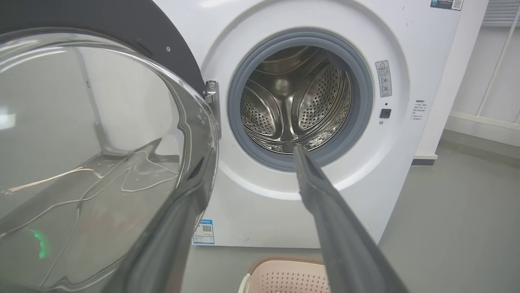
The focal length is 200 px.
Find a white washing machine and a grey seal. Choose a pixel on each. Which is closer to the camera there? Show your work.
White washing machine: at (403, 170), depth ~ 51.5 cm
Grey seal: at (362, 81), depth ~ 44.4 cm
Comparison: 44.4 < 51.5
Closer: grey seal
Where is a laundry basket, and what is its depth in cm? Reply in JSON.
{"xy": [284, 276], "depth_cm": 50.2}
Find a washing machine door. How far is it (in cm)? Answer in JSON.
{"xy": [122, 25], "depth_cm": 23.6}
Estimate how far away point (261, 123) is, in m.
0.878
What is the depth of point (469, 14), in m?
0.841
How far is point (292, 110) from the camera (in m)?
0.861
